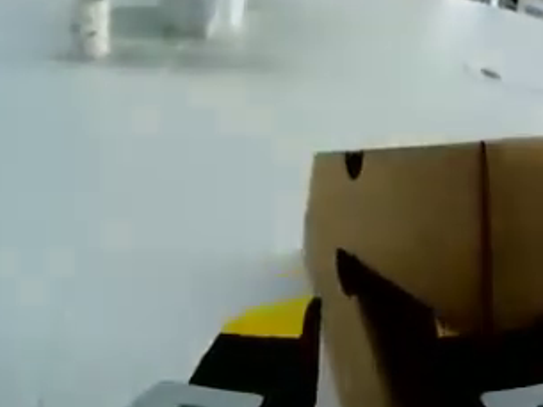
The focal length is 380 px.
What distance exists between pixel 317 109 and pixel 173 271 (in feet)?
0.81

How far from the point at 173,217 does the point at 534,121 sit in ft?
1.58

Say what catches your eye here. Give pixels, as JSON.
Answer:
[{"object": "white table", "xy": [22, 189]}]

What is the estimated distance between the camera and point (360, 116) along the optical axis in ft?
1.33

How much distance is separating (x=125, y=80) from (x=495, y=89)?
534 millimetres

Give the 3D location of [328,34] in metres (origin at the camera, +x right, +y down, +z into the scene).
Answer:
(0.086, -0.276, 0.570)

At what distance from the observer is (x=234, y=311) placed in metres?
0.24

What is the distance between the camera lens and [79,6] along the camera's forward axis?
0.41m

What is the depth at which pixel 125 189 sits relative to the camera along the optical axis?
1.019 feet

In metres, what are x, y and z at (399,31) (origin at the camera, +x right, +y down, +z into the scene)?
(0.231, -0.321, 0.620)

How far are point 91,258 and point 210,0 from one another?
395mm

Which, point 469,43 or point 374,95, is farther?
point 469,43

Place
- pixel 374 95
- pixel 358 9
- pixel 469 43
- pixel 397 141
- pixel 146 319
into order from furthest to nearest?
pixel 358 9, pixel 469 43, pixel 374 95, pixel 397 141, pixel 146 319

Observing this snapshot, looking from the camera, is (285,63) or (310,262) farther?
(285,63)

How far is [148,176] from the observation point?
0.32 meters

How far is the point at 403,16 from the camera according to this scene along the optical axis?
681 millimetres

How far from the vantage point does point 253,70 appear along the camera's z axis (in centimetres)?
46.2

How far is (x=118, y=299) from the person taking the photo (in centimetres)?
24.1
